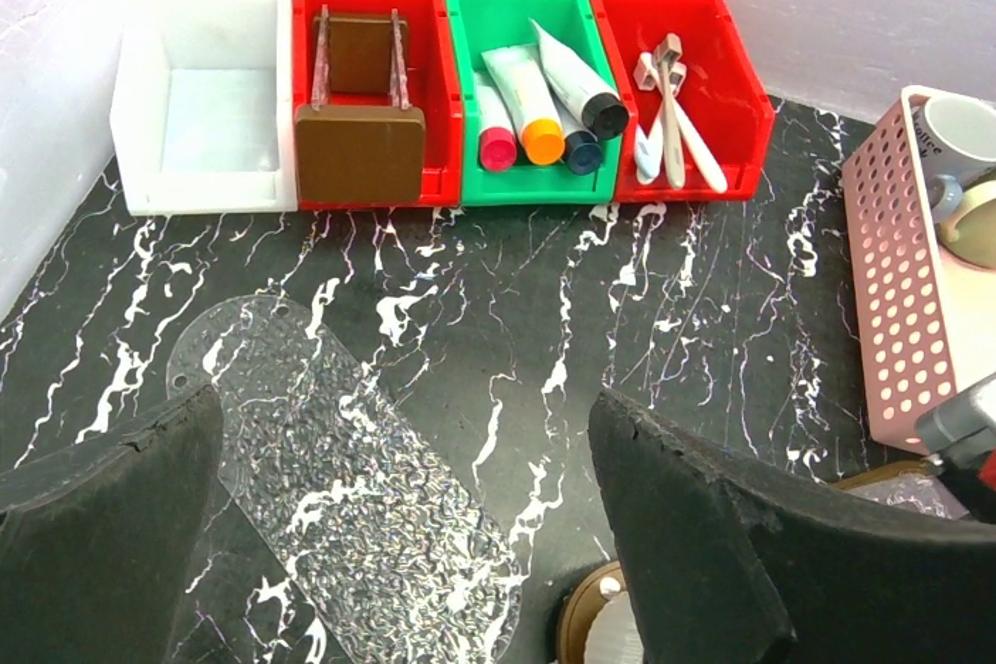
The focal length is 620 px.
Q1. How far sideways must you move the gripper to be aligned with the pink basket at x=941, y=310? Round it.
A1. Right by 13 in.

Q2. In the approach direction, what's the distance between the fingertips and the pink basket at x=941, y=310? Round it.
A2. ~7 in.

